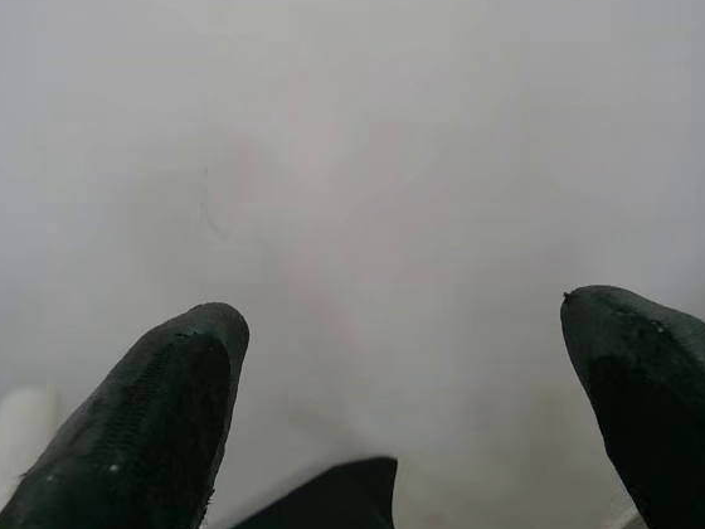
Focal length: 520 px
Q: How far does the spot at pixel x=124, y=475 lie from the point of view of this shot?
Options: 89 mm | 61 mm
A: 61 mm
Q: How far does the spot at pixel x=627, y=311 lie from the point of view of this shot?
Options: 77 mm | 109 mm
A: 77 mm
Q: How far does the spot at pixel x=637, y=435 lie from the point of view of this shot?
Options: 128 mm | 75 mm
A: 75 mm
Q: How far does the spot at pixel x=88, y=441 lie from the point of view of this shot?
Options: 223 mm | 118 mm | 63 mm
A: 63 mm
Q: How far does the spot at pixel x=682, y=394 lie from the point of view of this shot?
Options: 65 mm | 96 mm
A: 65 mm
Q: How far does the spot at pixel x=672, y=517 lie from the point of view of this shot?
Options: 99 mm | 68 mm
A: 68 mm
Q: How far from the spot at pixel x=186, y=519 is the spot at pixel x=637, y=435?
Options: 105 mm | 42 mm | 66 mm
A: 66 mm
